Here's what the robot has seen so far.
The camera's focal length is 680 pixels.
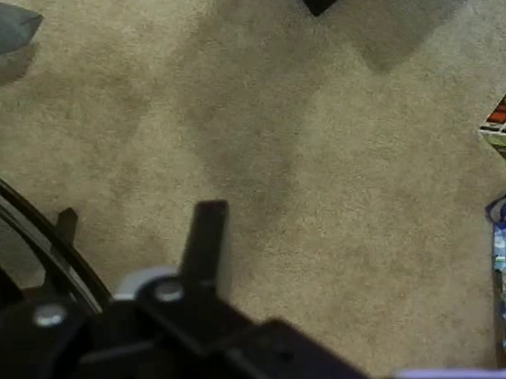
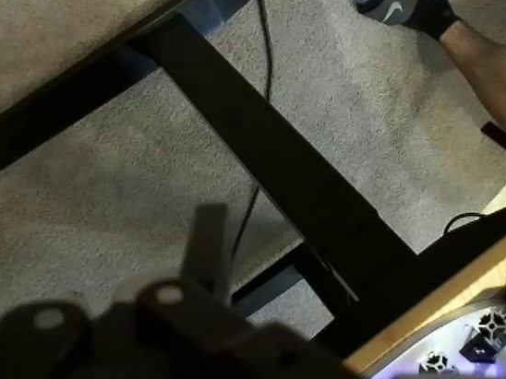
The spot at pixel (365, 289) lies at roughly 0.6 meters from the camera.
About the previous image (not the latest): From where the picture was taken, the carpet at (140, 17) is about 1.3 meters away.
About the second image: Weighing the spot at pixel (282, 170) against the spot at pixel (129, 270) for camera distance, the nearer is the spot at pixel (282, 170).
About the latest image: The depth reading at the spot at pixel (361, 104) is 1.6 meters.
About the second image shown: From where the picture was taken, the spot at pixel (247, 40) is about 1.3 meters away.
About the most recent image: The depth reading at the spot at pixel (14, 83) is 1.1 meters.
